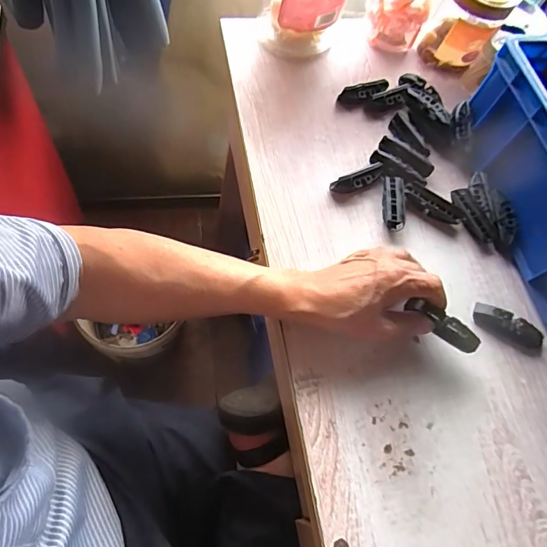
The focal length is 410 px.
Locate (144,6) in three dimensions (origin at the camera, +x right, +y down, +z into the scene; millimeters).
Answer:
(-207, -428, 628)

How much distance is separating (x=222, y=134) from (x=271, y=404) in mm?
826

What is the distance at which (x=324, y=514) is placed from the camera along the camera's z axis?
36.2 cm

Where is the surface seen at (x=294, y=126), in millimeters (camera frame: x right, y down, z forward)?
(25, -189, 528)

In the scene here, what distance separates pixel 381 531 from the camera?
0.367 m

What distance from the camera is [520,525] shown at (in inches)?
15.46

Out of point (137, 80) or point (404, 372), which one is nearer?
point (404, 372)

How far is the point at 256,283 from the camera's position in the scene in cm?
37.4

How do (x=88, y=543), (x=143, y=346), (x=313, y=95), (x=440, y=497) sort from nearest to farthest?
(x=88, y=543) < (x=440, y=497) < (x=313, y=95) < (x=143, y=346)

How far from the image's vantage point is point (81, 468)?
1.185 feet

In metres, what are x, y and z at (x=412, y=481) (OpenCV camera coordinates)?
(0.121, 0.183, 0.388)

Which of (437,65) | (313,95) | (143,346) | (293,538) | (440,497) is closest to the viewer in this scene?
(440,497)

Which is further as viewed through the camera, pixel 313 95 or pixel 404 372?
pixel 313 95

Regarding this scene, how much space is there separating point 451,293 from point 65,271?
394 millimetres

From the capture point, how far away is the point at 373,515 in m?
0.371

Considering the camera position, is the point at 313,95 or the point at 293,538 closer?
the point at 293,538

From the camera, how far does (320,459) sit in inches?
14.91

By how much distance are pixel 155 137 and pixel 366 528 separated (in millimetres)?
1112

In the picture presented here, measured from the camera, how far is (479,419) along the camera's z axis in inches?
16.61

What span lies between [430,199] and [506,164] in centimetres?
9.7

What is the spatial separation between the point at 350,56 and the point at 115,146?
86.3 cm

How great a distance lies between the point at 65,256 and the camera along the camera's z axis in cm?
32.3

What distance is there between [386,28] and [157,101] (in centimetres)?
72.1
